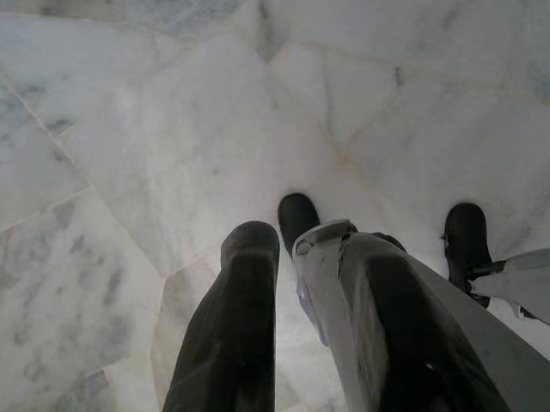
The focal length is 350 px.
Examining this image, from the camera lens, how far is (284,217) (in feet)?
2.020

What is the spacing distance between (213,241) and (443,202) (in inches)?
16.76

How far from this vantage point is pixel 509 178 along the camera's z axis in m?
0.619

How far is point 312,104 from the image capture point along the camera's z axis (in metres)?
0.611

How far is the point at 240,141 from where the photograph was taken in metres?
0.621

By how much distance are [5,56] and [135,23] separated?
0.781 ft

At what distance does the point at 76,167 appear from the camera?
24.68 inches

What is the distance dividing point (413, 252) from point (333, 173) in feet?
0.689

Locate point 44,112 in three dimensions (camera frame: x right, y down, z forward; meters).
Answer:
(-0.420, -0.169, 0.616)

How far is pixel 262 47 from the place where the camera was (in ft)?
1.972

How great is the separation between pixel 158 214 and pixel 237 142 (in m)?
0.197

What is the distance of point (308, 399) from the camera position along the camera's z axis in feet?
2.184

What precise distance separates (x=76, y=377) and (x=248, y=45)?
0.703 metres

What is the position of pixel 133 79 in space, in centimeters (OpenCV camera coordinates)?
(-25.5, -22.4, 60.8)

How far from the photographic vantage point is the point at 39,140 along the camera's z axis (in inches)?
24.51

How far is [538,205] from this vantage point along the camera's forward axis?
0.623 metres

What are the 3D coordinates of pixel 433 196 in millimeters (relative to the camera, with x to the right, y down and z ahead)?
(283, -18, 624)

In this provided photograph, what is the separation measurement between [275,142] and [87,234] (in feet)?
1.274
